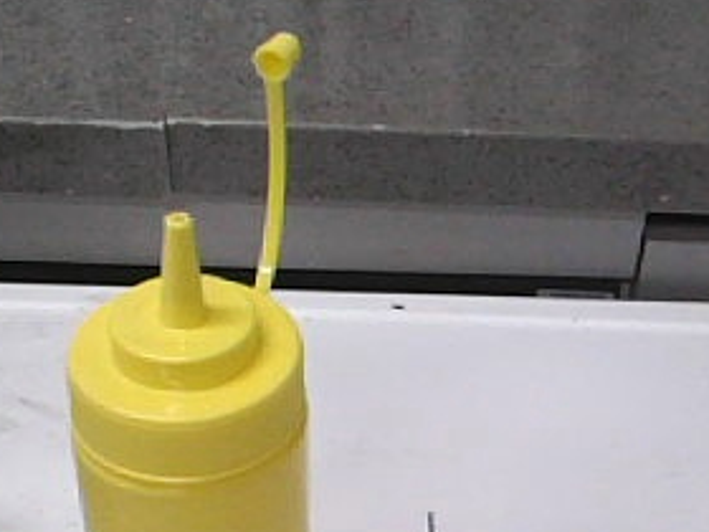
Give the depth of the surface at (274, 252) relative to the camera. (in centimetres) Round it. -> 36 cm.
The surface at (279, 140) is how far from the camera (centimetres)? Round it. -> 35 cm.
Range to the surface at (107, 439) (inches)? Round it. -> 12 in.
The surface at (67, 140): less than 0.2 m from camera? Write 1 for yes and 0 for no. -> 0
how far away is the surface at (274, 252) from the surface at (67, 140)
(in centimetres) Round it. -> 23 cm.
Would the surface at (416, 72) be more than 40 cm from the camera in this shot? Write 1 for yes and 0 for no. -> 1
